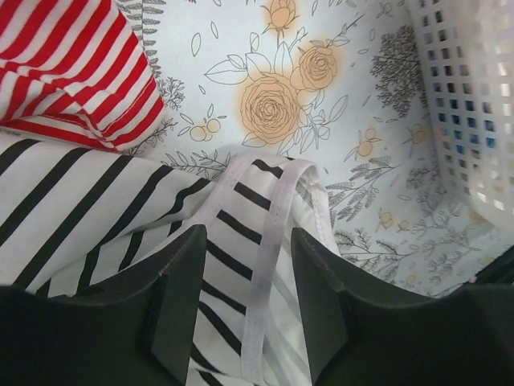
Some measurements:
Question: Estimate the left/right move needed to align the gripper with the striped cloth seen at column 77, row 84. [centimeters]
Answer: Relative to the jaws, the side-to-side position of the striped cloth seen at column 77, row 84 is 7.8 centimeters to the left.

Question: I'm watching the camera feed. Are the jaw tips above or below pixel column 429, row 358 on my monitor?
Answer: The jaw tips appear above pixel column 429, row 358 in the shot.

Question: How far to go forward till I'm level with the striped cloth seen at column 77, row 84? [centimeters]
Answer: Only counting the approach direction, the striped cloth seen at column 77, row 84 is forward of the fingertip plane by 4.7 centimeters.

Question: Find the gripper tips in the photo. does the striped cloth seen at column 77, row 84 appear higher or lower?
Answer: In the photo, the striped cloth seen at column 77, row 84 appears higher than the gripper tips.

